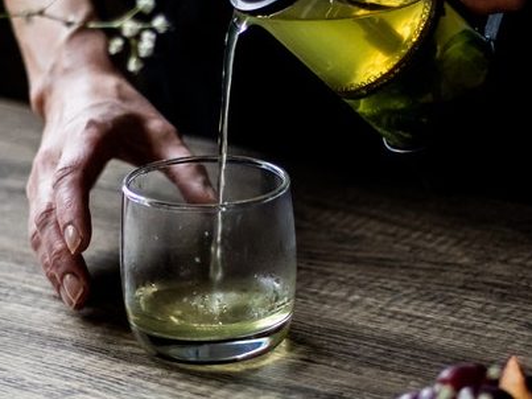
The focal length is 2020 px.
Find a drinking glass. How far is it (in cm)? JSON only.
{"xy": [207, 258], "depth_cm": 95.7}
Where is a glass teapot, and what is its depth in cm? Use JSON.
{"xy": [353, 7], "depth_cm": 95.5}
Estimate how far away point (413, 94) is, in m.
0.980
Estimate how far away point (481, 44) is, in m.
1.005
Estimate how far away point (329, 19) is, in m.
0.951
